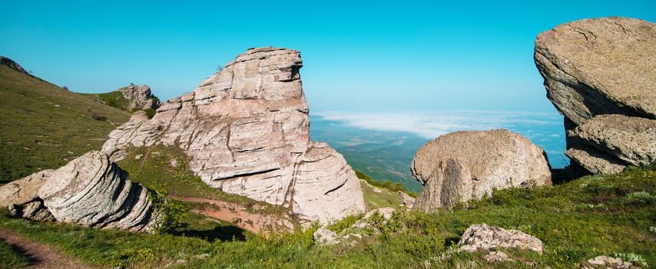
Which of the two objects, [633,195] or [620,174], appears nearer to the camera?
[633,195]

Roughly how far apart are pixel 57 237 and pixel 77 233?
1.42 m

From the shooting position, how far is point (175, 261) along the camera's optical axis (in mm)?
13297

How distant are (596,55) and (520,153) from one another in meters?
8.43

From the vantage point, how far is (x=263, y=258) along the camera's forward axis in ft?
43.0

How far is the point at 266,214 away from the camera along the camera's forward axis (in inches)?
1393

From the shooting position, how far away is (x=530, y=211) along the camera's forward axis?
14.4 m

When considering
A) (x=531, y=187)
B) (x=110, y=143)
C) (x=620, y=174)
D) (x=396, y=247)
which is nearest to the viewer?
(x=396, y=247)

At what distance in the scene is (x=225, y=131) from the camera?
132 feet

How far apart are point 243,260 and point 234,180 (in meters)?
26.4

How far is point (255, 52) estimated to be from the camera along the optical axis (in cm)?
4375

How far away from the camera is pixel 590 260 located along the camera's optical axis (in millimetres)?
8141

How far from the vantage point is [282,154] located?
39.6 m

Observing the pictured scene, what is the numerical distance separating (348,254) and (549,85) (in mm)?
20643

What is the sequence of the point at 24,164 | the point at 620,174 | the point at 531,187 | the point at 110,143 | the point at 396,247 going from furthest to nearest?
the point at 110,143
the point at 24,164
the point at 531,187
the point at 620,174
the point at 396,247

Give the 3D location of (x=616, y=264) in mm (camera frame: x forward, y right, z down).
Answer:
(7785, 8560, 3841)

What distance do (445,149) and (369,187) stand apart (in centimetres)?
3627

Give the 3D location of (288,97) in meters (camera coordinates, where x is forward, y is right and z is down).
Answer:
(42.88, -6.47, -6.09)

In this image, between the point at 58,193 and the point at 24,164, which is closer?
the point at 58,193

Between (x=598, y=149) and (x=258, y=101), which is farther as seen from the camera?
(x=258, y=101)

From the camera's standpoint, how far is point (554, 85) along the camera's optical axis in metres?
20.2

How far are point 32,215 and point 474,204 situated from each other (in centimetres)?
3053

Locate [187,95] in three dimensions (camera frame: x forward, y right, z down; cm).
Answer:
(4556, -2448, -674)
